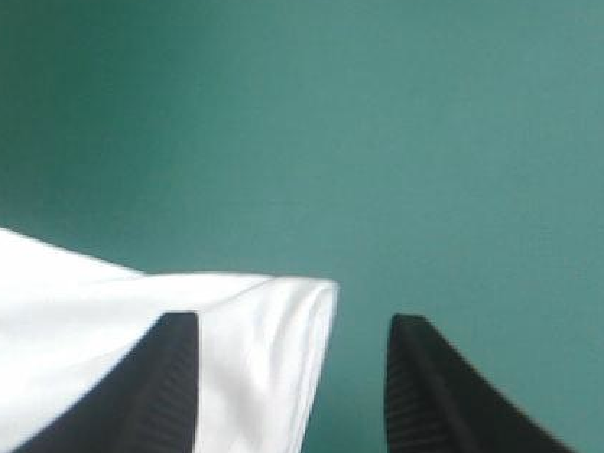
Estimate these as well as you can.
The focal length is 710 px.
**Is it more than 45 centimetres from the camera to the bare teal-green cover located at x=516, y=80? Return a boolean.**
false

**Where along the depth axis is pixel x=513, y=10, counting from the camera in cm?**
29.0 centimetres

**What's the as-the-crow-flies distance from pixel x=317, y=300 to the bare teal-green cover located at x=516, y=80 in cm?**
11.9 centimetres

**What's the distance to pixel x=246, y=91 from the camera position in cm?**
28.0 centimetres

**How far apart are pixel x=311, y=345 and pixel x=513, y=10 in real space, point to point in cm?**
15.8 centimetres

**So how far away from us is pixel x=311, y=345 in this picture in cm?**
25.5 centimetres

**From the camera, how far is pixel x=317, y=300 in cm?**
25.8 centimetres

